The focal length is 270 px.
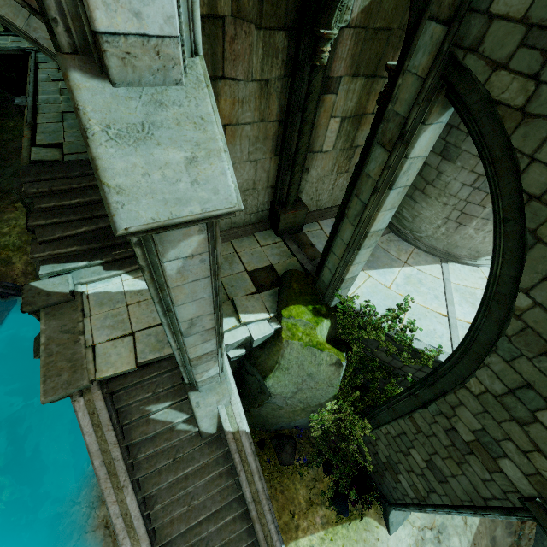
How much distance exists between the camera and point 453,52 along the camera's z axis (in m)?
3.26

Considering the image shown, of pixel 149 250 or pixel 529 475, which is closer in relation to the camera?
pixel 149 250

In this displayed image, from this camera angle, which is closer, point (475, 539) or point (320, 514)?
point (320, 514)

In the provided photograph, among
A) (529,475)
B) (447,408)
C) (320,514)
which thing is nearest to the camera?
(529,475)

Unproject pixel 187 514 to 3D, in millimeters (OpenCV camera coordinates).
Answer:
(-1969, 5515, 6270)

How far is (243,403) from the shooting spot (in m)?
8.50

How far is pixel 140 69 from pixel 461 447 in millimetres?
6690

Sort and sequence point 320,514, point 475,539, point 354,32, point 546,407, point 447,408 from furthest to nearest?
point 475,539
point 320,514
point 354,32
point 447,408
point 546,407

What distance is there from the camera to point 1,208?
45.6 feet

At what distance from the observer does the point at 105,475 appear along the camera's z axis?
5.56 metres

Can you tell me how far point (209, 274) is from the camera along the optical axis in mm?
3230

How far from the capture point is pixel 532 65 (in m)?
2.69

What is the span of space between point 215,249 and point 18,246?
48.8 ft

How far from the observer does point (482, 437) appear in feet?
14.2

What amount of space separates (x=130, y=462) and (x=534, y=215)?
8098 mm

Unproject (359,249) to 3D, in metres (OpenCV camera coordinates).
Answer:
(1.84, -0.50, 5.86)

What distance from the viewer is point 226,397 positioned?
6.52m

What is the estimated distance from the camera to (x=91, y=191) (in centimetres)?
793

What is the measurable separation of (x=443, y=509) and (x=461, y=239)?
292 inches

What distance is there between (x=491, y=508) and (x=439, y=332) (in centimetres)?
392

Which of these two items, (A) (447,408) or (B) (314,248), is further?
(B) (314,248)

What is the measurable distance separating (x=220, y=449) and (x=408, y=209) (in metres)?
9.26

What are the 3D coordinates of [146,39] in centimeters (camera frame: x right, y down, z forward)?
(-78, -144, 168)
